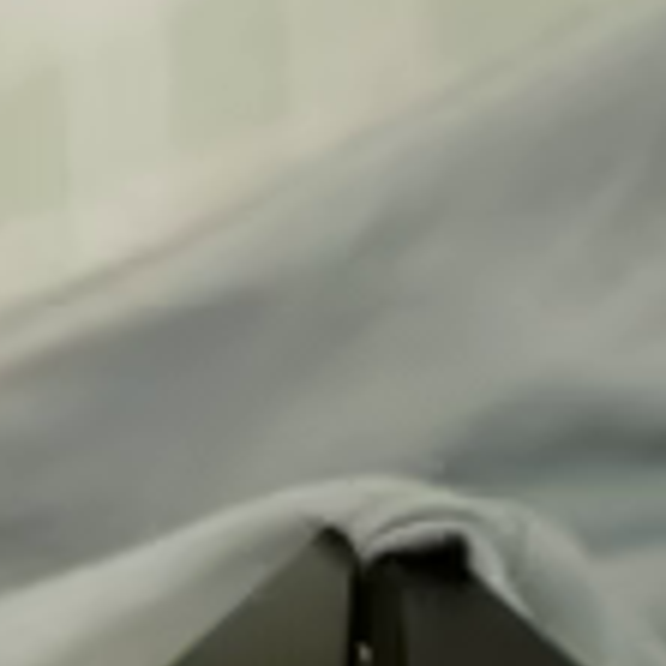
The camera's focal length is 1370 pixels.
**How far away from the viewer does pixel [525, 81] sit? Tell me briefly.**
The range from the camera to pixel [525, 81] is 27.7 cm.

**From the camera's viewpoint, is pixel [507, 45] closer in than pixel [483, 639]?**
No

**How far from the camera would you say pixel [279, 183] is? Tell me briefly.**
The depth of pixel [279, 183] is 32.2 cm.

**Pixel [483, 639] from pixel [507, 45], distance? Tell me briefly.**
The distance separating pixel [483, 639] and pixel [507, 45] is roughly 16.6 cm.

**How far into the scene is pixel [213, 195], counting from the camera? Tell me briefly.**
In camera coordinates, pixel [213, 195] has a depth of 33.7 cm.

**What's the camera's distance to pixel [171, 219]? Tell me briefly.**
Pixel [171, 219] sits 34.6 cm from the camera.

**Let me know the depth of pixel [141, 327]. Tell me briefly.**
Pixel [141, 327] has a depth from the camera of 33.3 cm.

